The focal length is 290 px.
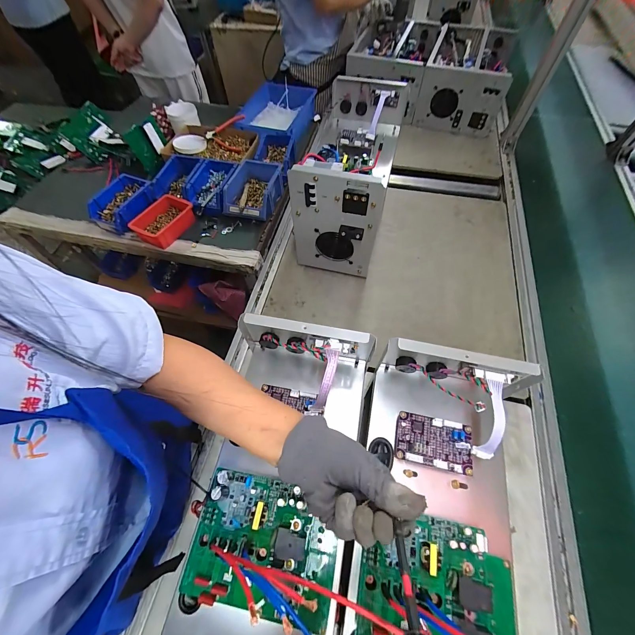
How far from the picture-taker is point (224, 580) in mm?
311

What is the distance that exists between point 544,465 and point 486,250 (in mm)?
505

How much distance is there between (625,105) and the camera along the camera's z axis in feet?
3.439

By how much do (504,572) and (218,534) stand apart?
0.322 metres

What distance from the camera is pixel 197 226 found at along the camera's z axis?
0.800 metres

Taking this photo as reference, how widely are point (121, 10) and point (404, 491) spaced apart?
1.980 m

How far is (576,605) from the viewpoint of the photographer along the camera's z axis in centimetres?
44.1

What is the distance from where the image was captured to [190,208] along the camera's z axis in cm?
78.3

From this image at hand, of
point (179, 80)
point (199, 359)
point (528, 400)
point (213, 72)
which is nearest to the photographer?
point (199, 359)

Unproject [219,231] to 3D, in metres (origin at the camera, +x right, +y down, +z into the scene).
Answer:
(-0.273, -0.240, 0.804)

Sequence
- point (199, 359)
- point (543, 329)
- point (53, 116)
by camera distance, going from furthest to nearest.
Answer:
1. point (53, 116)
2. point (543, 329)
3. point (199, 359)

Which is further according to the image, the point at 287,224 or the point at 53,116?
the point at 53,116

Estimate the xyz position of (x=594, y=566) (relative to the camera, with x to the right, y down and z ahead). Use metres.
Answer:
(0.451, 0.406, 0.470)

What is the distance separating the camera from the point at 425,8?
1569mm

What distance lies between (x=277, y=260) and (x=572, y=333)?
724mm

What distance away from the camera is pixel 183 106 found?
992 millimetres

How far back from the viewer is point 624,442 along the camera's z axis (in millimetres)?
538

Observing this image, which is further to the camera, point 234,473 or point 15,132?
point 15,132

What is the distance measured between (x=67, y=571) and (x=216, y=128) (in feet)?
3.569

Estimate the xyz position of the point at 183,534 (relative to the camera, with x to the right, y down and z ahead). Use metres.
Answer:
(-0.227, 0.366, 0.488)

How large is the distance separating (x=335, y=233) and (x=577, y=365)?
23.18 inches

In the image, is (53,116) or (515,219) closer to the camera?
(515,219)

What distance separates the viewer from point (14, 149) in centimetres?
103.8
